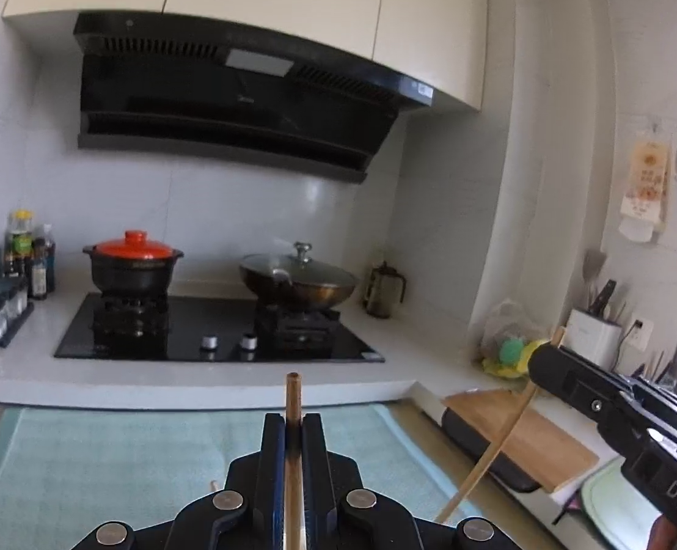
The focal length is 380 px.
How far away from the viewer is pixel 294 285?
2.816 feet

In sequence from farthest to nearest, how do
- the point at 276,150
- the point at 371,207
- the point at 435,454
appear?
the point at 371,207 > the point at 276,150 > the point at 435,454

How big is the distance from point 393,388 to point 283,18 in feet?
2.891

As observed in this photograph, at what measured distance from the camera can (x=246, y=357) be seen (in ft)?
2.554

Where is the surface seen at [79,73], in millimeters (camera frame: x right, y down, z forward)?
(-736, -650, 823)

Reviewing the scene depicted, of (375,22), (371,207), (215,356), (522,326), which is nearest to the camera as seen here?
(215,356)

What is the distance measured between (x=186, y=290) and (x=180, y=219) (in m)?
0.229

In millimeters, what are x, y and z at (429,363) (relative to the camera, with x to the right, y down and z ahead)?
(245, 228, 967)

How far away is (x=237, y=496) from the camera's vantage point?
2.79 inches

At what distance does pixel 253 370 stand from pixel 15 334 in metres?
0.552

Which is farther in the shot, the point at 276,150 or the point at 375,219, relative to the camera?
the point at 375,219

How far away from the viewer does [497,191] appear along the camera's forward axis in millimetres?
961

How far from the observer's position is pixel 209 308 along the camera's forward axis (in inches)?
39.97

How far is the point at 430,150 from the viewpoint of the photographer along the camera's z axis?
48.04 inches

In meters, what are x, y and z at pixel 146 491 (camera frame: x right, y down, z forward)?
(-0.260, 0.294, 0.406)

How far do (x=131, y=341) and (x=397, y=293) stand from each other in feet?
2.853

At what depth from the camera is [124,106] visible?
801 mm

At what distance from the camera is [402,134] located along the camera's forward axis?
1.344m

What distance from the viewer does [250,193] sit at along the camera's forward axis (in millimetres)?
1162

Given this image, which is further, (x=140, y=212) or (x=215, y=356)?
(x=140, y=212)

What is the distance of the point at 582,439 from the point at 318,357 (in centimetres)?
67.8

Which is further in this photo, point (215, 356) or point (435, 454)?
point (215, 356)

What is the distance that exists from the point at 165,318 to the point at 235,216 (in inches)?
17.58
